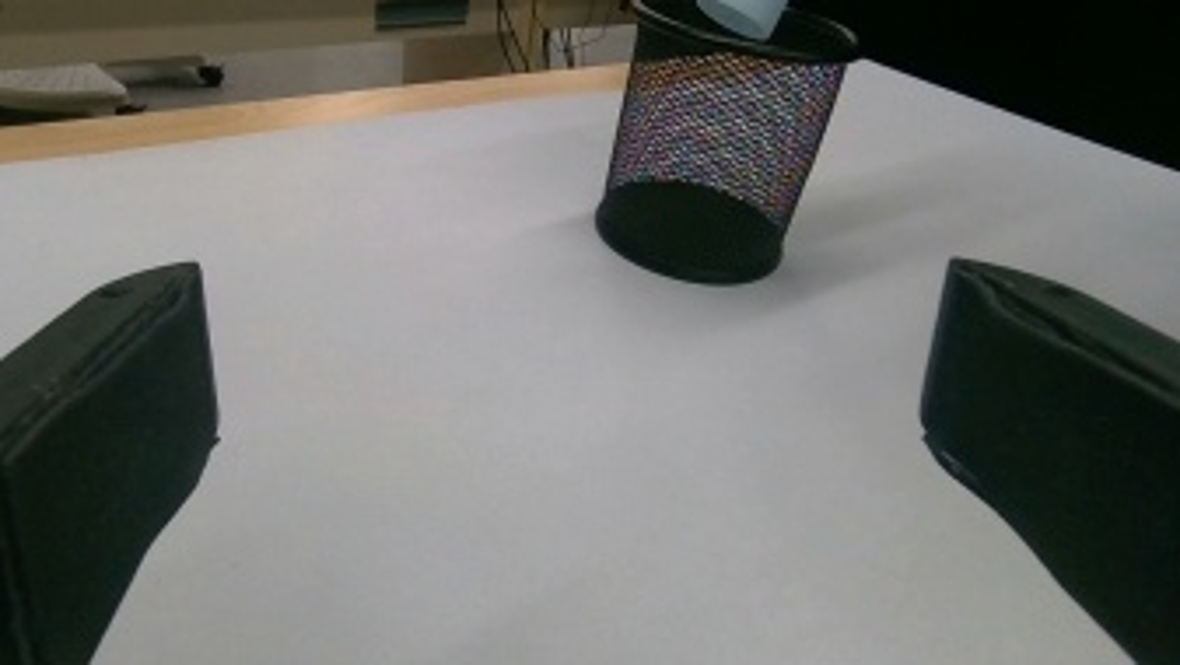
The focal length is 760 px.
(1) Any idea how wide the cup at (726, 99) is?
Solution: 3.0 in
